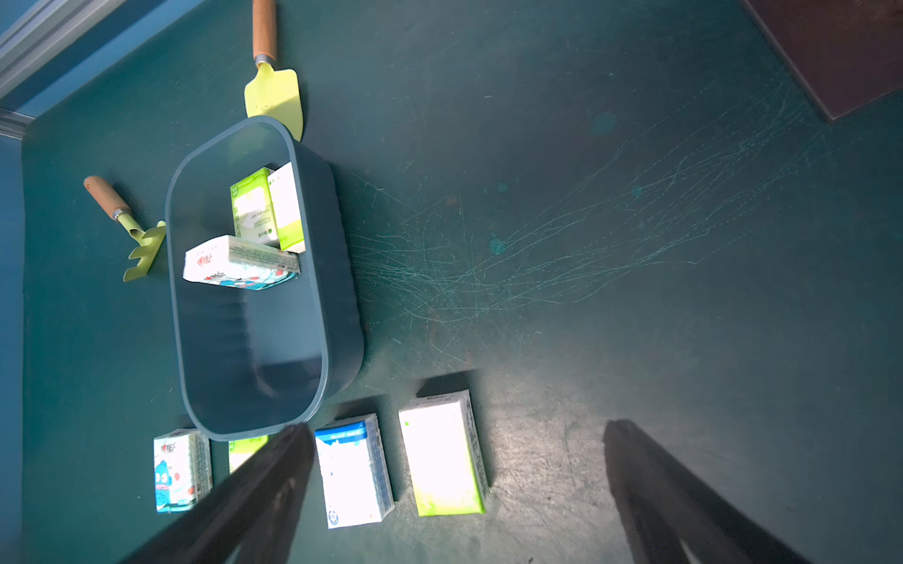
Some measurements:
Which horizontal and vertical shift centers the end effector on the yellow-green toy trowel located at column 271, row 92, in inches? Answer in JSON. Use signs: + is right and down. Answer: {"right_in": -7.8, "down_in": -3.6}
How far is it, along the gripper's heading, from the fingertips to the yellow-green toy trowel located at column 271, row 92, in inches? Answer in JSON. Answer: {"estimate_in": 12.6}
